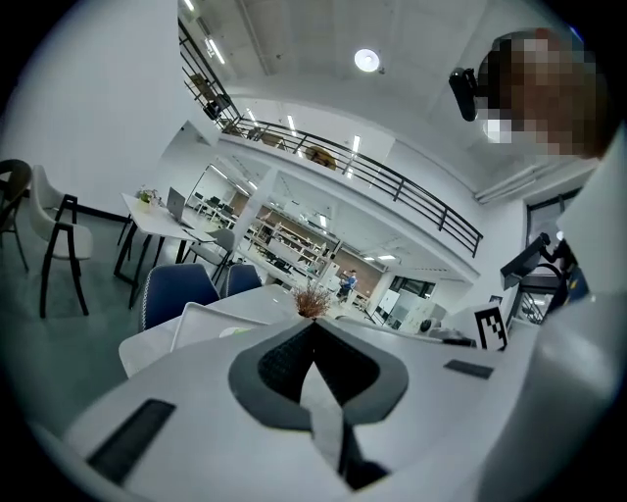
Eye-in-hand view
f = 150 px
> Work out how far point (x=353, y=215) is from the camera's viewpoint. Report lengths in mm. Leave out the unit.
3883
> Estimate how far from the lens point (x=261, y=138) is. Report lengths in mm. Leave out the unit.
3616
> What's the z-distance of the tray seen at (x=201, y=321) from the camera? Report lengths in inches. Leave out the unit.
15.4
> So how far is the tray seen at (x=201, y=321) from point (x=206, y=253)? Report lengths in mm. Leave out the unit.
1602
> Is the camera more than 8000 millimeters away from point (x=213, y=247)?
no
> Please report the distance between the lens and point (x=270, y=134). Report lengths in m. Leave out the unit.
3.545
